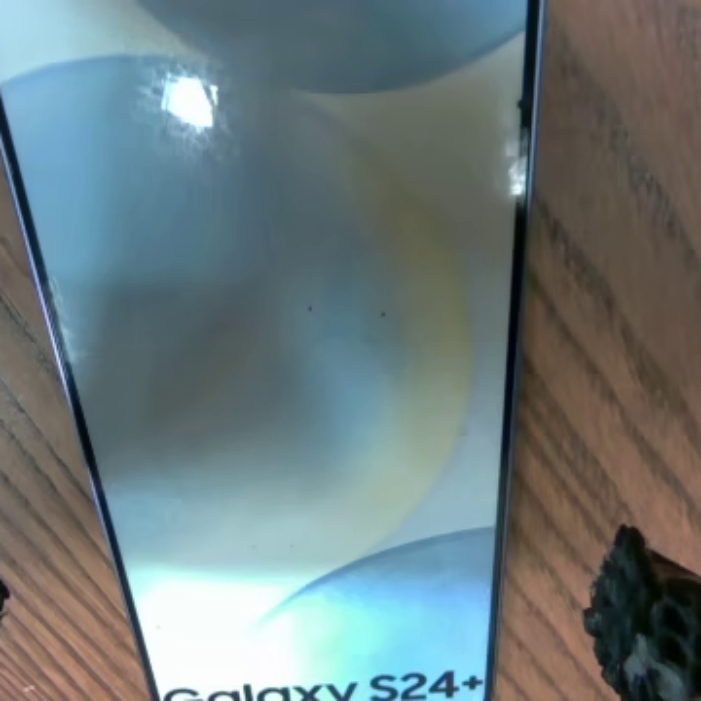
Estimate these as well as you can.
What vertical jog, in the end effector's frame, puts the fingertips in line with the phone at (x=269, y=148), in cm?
6 cm up

